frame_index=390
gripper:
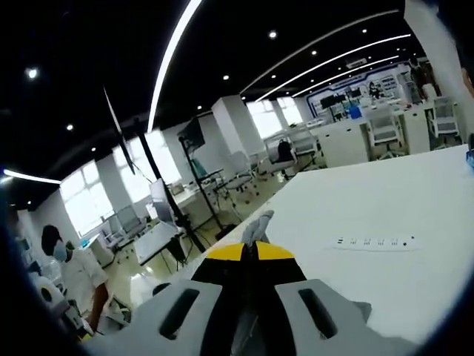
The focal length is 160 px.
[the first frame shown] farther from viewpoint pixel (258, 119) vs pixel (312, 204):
pixel (258, 119)
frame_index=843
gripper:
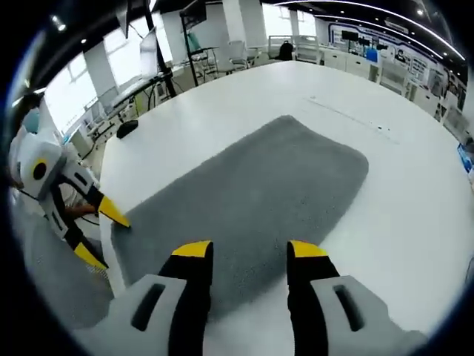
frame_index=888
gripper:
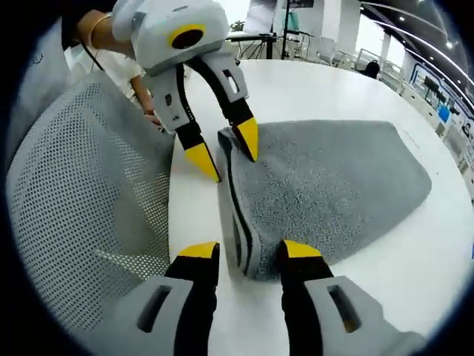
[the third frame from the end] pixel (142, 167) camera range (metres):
3.82
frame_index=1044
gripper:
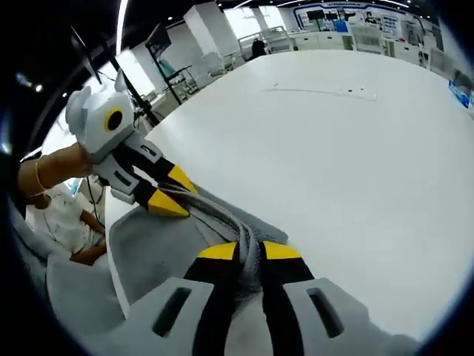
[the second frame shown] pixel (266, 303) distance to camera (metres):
0.11
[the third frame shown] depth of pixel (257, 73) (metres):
0.41
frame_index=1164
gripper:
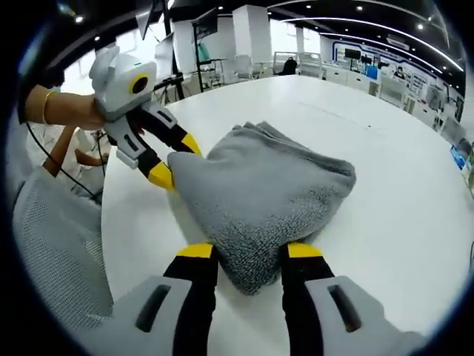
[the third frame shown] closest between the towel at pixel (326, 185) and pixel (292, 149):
towel at pixel (326, 185)
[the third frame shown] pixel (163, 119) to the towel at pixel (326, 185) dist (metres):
0.18
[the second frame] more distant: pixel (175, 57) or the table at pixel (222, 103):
pixel (175, 57)
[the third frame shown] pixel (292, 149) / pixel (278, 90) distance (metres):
0.22
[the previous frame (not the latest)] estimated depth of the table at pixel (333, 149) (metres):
0.18
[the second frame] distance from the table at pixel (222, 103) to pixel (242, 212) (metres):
0.34
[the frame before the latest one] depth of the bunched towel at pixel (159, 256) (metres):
0.14
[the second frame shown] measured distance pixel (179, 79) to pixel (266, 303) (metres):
2.53
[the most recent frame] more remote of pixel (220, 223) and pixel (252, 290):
pixel (220, 223)
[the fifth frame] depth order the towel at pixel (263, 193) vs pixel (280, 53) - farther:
pixel (280, 53)
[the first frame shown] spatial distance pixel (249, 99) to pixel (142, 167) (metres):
4.10
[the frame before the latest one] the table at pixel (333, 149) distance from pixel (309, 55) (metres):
0.65
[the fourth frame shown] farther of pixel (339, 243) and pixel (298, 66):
pixel (298, 66)
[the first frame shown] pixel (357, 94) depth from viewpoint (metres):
3.85
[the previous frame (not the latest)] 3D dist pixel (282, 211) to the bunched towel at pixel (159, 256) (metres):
0.15
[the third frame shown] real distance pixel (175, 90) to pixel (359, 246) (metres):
0.23
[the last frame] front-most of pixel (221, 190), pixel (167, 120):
pixel (221, 190)
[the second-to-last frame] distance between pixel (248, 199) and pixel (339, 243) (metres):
0.11
